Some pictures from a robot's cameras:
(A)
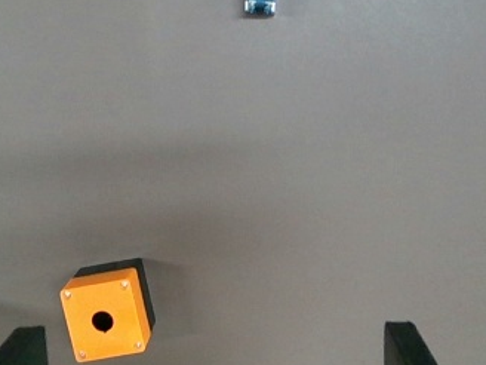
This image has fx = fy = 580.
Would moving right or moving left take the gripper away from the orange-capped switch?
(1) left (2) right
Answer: 2
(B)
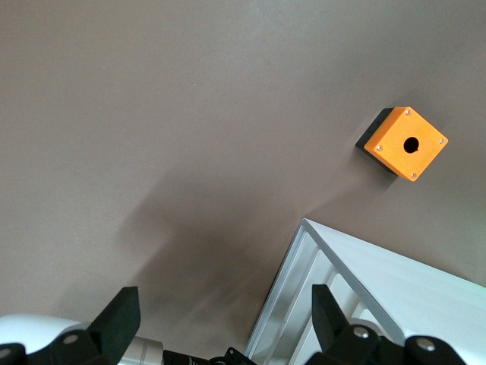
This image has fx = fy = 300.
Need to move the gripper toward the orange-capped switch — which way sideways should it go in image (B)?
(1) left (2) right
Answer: 2
